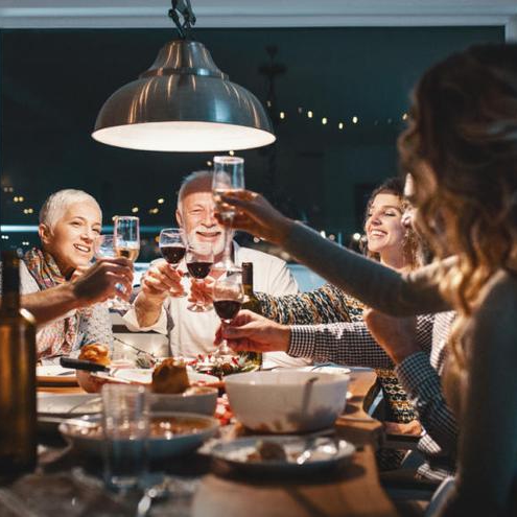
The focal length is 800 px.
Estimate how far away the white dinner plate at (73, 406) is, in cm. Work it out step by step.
Edges: (37, 405), (101, 405)
Physical size ≈ 13.2 cm
Size in pixels = 101 − 37 = 64 px
Distance = focal length × physical size ÷ size in pixels = 800 × 13.2 ÷ 64 = 165.0 cm
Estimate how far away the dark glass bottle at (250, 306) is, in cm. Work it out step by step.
Edges: (250, 262), (253, 366)
Physical size ≈ 31.1 cm
Size in pixels = √((253 − 250)² + (366 − 262)²) = 104 px
Distance = focal length × physical size ÷ size in pixels = 800 × 31.1 ÷ 104 = 239.2 cm
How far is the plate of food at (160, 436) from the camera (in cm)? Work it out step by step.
Edges: (59, 431), (219, 431)
Physical size ≈ 26.4 cm
Size in pixels = 219 − 59 = 160 px
Distance = focal length × physical size ÷ size in pixels = 800 × 26.4 ÷ 160 = 132.0 cm
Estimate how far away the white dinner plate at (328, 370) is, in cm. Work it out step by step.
Edges: (299, 368), (351, 372)
Physical size ≈ 15.6 cm
Size in pixels = √((351 − 299)² + (372 − 368)²) = 52 px
Distance = focal length × physical size ÷ size in pixels = 800 × 15.6 ÷ 52 = 240.0 cm
